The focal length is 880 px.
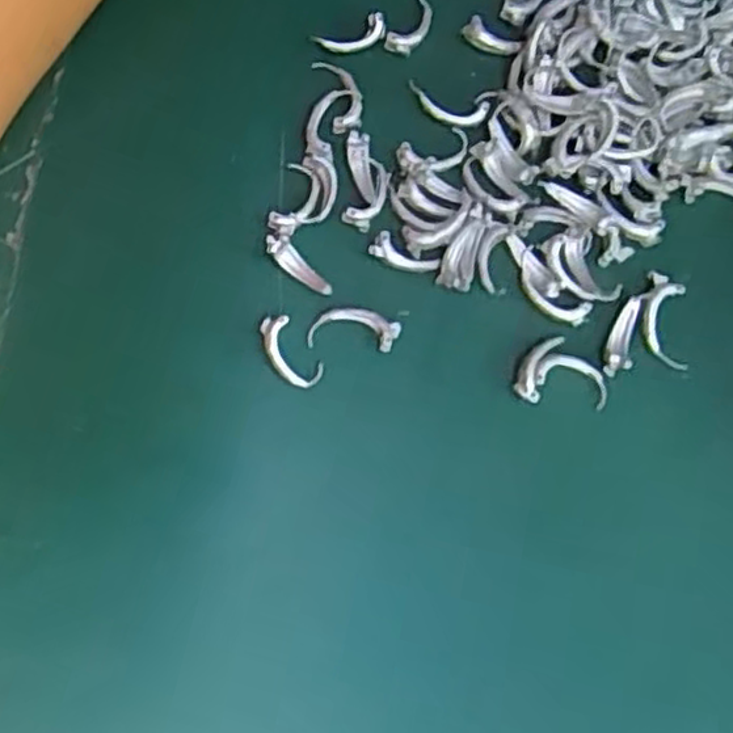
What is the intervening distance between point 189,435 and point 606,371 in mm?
110

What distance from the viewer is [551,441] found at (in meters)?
0.241

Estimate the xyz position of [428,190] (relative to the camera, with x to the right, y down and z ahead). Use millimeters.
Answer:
(17, -49, 242)

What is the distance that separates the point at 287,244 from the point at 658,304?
0.327ft

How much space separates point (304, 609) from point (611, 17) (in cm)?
18.2

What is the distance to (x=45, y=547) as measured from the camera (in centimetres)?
21.8

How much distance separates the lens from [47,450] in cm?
22.3

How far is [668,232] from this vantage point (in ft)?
0.826

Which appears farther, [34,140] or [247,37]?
[247,37]

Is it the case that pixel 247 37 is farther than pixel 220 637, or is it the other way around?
pixel 247 37

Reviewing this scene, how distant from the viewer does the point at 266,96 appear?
0.809 ft

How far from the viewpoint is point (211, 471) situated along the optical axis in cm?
22.8

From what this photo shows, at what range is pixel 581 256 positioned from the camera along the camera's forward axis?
246mm

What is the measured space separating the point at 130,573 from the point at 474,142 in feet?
0.479

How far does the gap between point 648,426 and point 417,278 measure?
0.231ft

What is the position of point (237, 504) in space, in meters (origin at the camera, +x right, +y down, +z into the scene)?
(-0.033, 0.033, 0.228)

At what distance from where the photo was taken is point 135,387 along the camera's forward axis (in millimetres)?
229

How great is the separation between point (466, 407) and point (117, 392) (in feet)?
0.298

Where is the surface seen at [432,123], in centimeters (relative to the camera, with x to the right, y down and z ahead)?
(1.9, -7.0, 24.9)

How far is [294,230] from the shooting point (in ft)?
0.768

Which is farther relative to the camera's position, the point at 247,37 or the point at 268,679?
the point at 247,37
